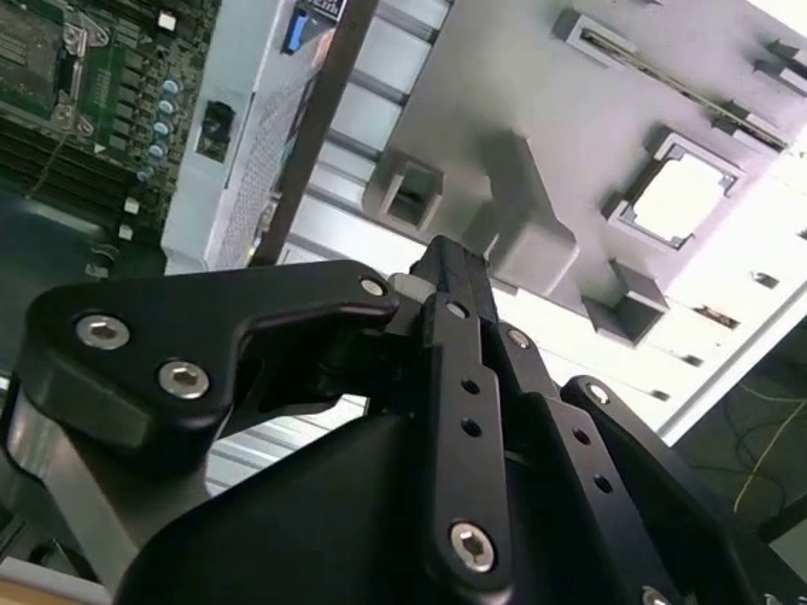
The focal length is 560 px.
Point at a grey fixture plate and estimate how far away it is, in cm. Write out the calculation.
Location: (497, 73)
Opposite edges: (435, 47), (746, 192)
Span in the image = √((746 - 435)² + (192 - 47)²) = 343 px
True span ≈ 21.5 cm
Distance from the camera = focal length · true span / span in the image = 560 · 21.5 / 343 = 35.1 cm
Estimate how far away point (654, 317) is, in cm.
36.3
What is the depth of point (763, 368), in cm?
142.1
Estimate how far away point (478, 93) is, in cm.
33.1
